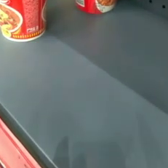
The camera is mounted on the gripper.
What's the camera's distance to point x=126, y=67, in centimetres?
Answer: Approximately 31.1 centimetres.
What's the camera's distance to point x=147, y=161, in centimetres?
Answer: Approximately 22.9 centimetres.
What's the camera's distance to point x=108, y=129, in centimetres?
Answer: Approximately 25.0 centimetres.
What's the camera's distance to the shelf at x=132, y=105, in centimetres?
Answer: Approximately 27.1 centimetres.
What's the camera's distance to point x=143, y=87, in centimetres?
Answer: Approximately 29.0 centimetres.
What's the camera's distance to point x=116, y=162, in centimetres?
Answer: Approximately 22.8 centimetres.
